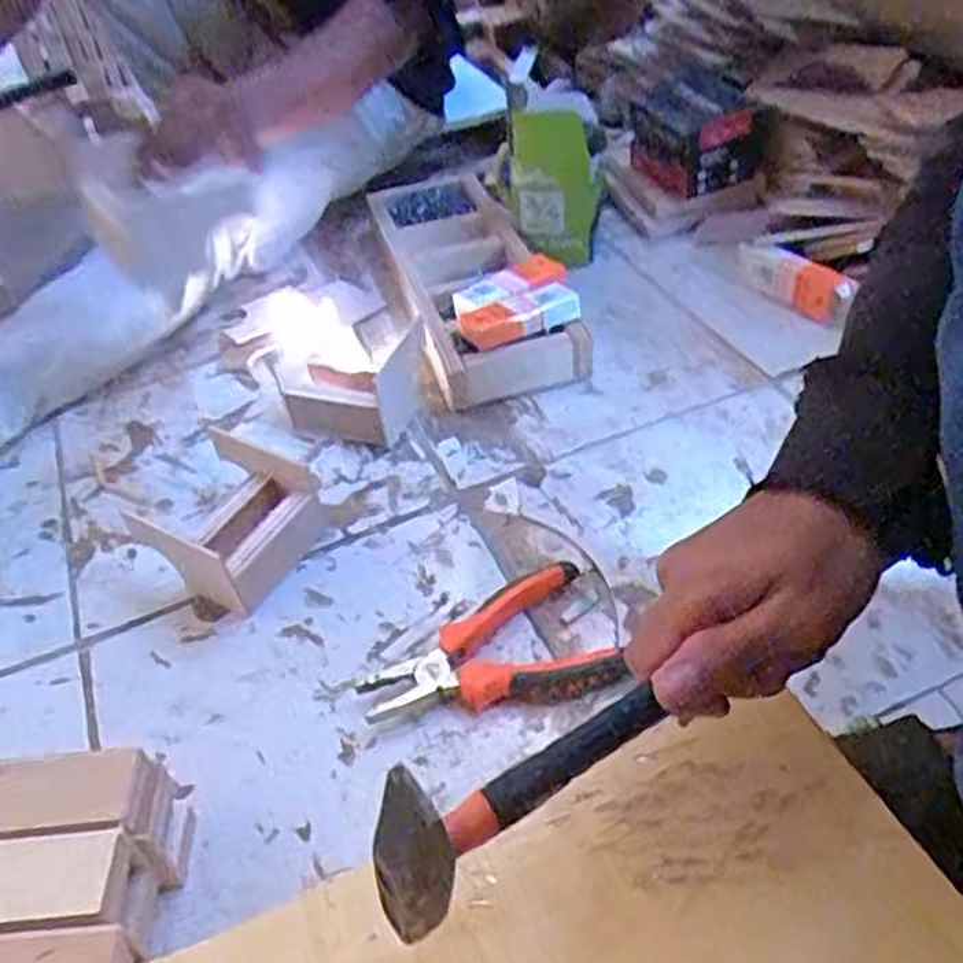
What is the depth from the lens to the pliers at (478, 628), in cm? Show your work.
Opposite edges: (357, 685), (569, 586)
True size across the view ≈ 15.6 cm
Size in the image = sqrt((569 - 357)^2 + (685 - 586)^2) = 234 px
Focal length ≈ 880 px
Depth = focal length * true size / size in the image = 880 * 15.6 / 234 = 58.7 cm
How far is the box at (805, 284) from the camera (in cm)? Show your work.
Opposite edges: (738, 257), (849, 307)
True size across the view ≈ 11.9 cm
Size in the image = sqrt((849 - 738)^2 + (307 - 257)^2) = 122 px
Depth = focal length * true size / size in the image = 880 * 11.9 / 122 = 85.8 cm
